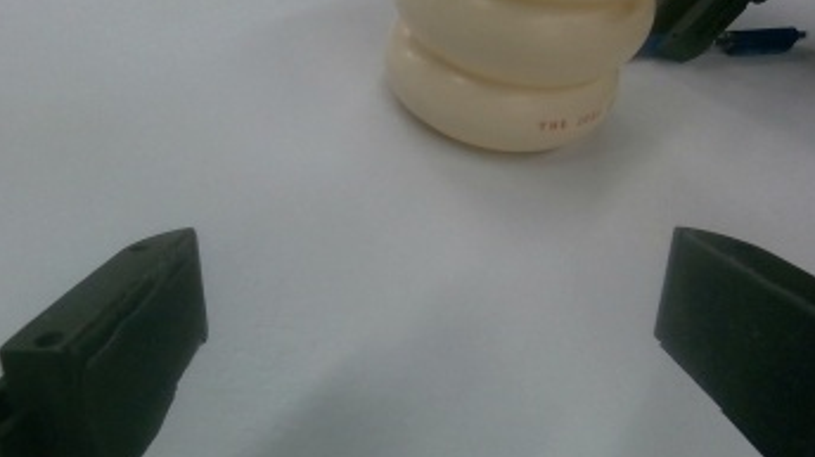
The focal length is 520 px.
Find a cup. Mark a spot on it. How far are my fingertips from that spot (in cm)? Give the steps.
Where the fingertips would meet: at (423, 252), depth: about 11.4 cm
Cup: at (517, 41), depth: about 17.4 cm
Forward = object depth - fingertip depth = 17.4 - 11.4 = 6.0 cm
Right of the fingertips: about 3.7 cm
Down from the fingertips: about -6.7 cm
Total distance = sqrt(forward^2 + right^2 + down^2) = sqrt(6.0^2 + 3.7^2 + (-6.7)^2) = 9.7 cm
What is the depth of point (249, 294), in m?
0.161
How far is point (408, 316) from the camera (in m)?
0.162
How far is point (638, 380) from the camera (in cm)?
15.4
